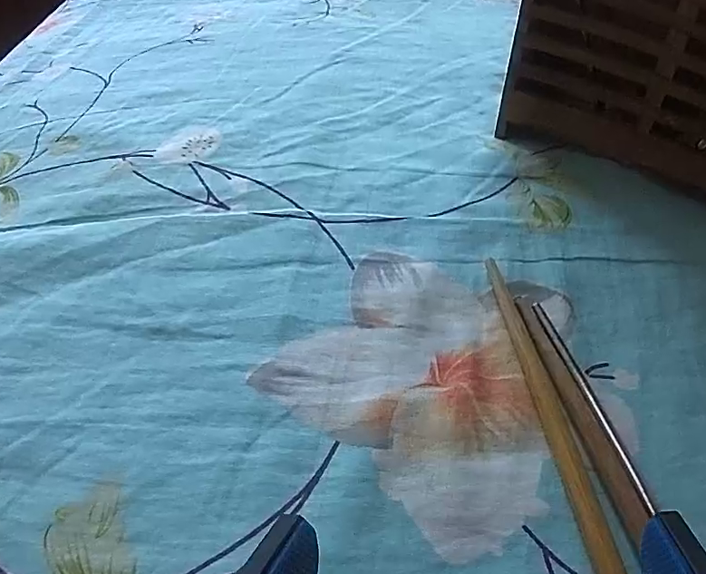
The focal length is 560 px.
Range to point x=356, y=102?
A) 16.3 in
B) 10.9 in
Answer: B
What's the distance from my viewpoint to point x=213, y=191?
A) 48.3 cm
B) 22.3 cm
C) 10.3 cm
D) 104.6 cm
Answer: B
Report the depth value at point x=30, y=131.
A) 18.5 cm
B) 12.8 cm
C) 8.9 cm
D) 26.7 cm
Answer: D
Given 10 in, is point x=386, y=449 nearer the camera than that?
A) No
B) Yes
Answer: B
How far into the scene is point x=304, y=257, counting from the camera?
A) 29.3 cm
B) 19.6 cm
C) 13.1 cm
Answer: B
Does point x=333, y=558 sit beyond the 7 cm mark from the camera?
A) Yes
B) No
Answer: A
